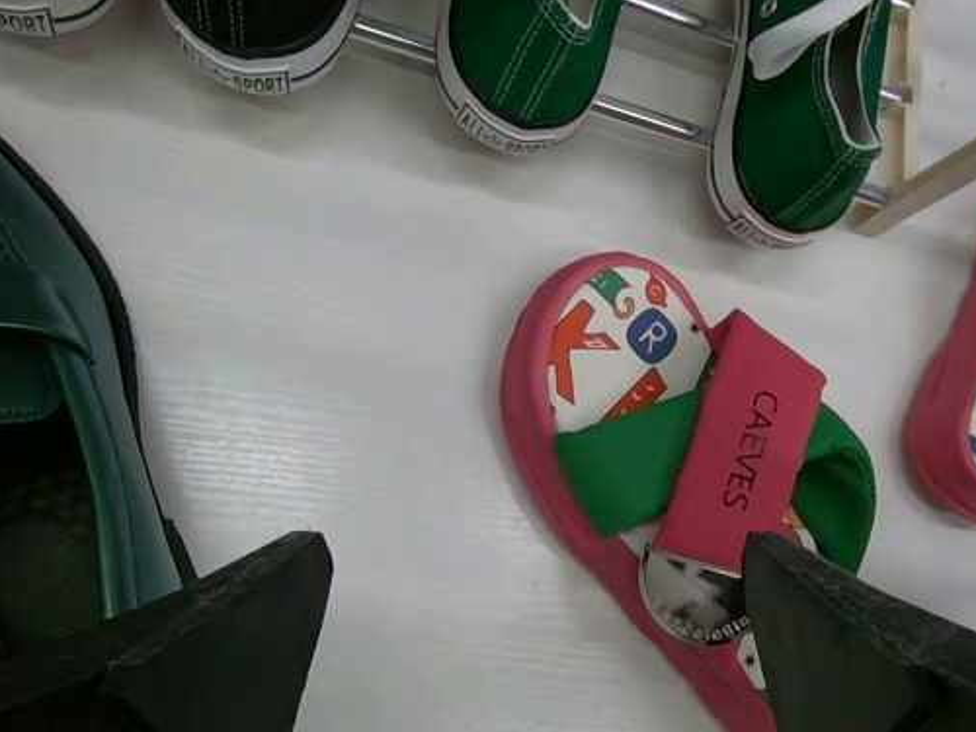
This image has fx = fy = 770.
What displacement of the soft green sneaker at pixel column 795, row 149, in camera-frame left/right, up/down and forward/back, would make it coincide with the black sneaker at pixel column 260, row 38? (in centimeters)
Left by 19.8 centimetres, up by 1.7 centimetres, back by 5.1 centimetres
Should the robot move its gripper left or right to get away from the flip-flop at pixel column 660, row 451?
Left
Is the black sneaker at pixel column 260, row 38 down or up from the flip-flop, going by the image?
Up
